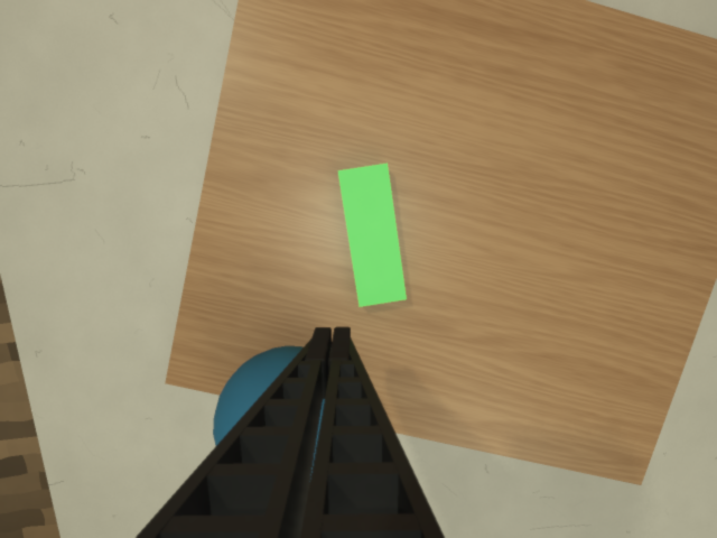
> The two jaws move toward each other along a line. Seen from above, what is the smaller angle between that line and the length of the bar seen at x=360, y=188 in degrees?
82
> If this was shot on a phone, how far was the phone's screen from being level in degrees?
7
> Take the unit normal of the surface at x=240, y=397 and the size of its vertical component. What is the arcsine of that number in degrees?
39
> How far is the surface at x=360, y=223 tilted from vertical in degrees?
90
